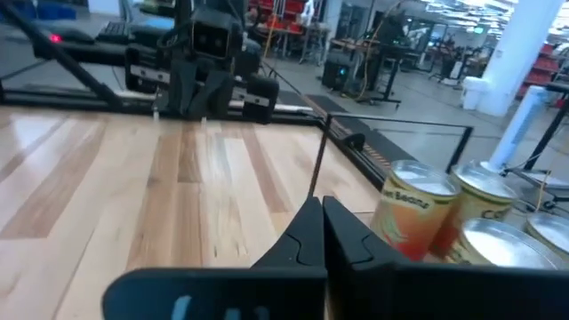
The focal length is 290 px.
So which is further, pixel column 474, row 136 or pixel column 489, row 114?
Pixel column 489, row 114.
Estimate the real-world distance between pixel column 535, row 196 and pixel column 485, row 263.
About 2.98 m, straight-line.
Estimate the distance from the camera to pixel column 112, row 28.
Pixel column 112, row 28 sits about 1.06 m away.
From where the camera stands, is pixel column 535, row 196 or pixel column 500, row 107 closer?
Pixel column 535, row 196 is closest.
Find the distance between pixel column 332, row 84 and the camera.
Roughly 4.66 m.
At what distance from the camera does pixel column 485, row 263 appear?
Pixel column 485, row 263 sits about 0.20 m away.
